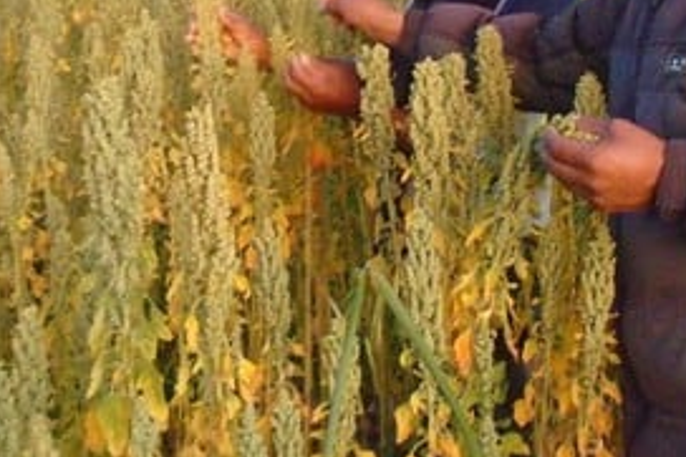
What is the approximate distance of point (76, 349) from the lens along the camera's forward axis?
2255mm

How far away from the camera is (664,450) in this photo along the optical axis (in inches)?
80.3

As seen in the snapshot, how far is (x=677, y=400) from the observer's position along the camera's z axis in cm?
199

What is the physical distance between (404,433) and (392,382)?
129 cm

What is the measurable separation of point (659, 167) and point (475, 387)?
0.46 metres

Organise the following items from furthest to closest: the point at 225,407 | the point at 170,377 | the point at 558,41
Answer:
the point at 170,377
the point at 558,41
the point at 225,407

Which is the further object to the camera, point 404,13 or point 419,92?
point 404,13

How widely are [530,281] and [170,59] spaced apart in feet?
4.48

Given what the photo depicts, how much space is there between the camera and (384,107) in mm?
2281

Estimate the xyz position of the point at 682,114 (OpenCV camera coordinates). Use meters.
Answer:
(0.52, -0.17, 1.90)

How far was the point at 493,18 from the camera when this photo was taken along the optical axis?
2563 millimetres

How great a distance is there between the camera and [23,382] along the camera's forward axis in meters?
1.87

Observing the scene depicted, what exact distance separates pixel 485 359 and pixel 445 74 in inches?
20.8

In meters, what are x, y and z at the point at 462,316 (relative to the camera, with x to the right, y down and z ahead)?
(0.19, 0.14, 2.06)

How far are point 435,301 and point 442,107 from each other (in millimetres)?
372

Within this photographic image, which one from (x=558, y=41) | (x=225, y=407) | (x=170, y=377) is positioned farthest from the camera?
(x=170, y=377)

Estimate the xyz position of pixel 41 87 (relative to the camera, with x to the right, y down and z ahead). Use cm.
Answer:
(-62, -29, 265)

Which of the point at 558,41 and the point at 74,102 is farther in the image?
the point at 74,102

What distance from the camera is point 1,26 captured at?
4.13 metres

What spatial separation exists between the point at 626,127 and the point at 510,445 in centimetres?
56

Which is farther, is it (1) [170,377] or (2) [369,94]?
(1) [170,377]

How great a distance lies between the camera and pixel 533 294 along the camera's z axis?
2.60m

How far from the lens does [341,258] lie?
3473mm
